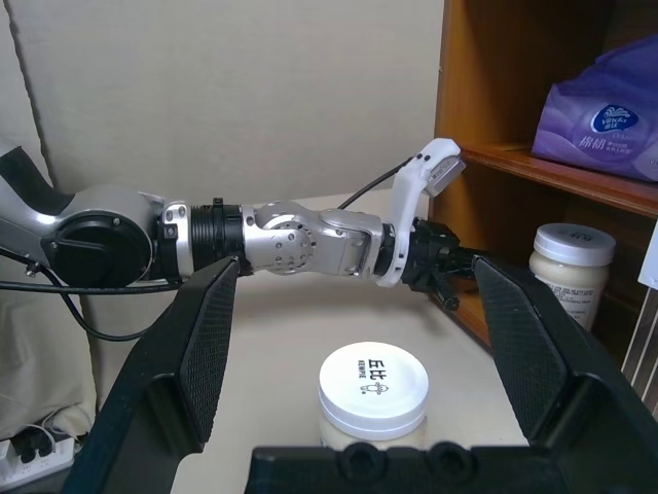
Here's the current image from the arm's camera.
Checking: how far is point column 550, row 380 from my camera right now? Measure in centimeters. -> 7.1
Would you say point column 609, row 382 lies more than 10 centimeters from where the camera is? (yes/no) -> no
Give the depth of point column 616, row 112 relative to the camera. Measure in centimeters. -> 27.2
